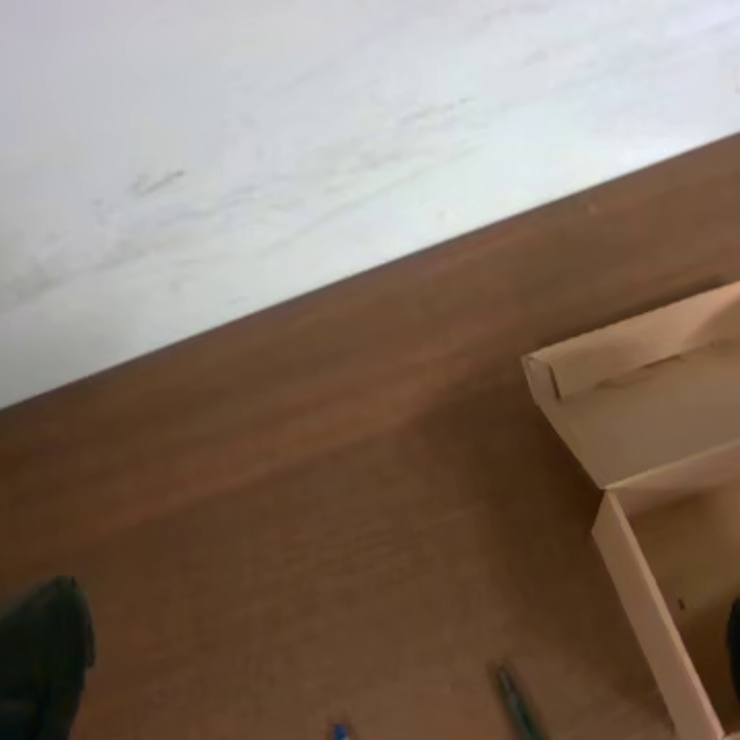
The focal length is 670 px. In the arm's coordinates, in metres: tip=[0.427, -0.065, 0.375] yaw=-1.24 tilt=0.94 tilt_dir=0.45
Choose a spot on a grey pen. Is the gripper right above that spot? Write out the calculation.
Grey pen: at (514, 701)
Spot straight below the gripper: (514, 689)
Offset right in the image ~ 0.000 m
Offset up in the image ~ -0.007 m
Image right, in the arm's axes = (cos(yaw), sin(yaw)) = (cos(-1.24), sin(-1.24)) = (0.325, -0.946)
Image up, in the arm's axes = (-sin(yaw), cos(yaw)) = (0.946, 0.325)
Move = offset right * image right + offset up * image up = 0.000 * (0.325, -0.946) + (-0.007) * (0.946, 0.325) = (-0.007, -0.002) m
Goal = tip + move = (0.427, -0.065) + (-0.007, -0.002) = (0.420, -0.067) m
Distance to move = sqrt((-0.007)**2 + (-0.002)**2) = 0.007 m
Lined up (within 0.02 m)? 0.007 < 0.02, so yes
